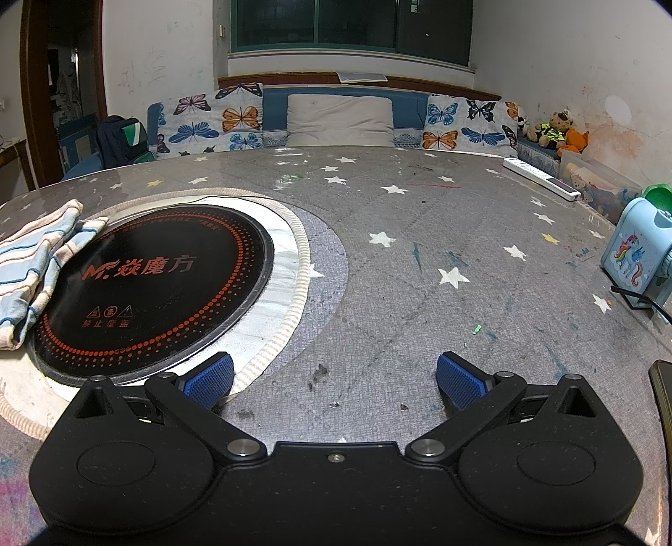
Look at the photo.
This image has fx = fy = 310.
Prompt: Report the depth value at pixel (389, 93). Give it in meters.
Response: approx. 1.619m

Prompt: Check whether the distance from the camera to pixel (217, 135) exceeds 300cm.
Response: no

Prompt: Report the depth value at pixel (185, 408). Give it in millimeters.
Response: approx. 66mm

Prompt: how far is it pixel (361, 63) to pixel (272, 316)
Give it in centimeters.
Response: approx. 253.7cm

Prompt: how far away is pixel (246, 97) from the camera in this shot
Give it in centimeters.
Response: approx. 143.8cm

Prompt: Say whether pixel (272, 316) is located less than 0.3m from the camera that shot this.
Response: yes

